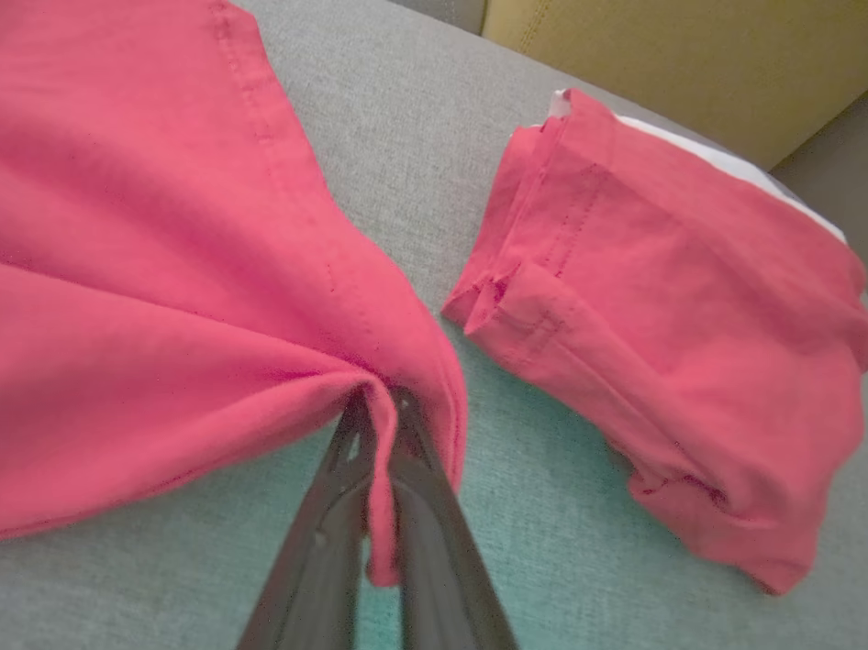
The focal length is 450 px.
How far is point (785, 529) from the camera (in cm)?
12.1
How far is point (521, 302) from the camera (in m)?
0.12
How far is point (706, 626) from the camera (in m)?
0.14
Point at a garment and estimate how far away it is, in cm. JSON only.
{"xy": [123, 310], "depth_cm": 11.6}
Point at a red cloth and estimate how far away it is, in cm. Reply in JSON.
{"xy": [657, 291], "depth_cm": 13.8}
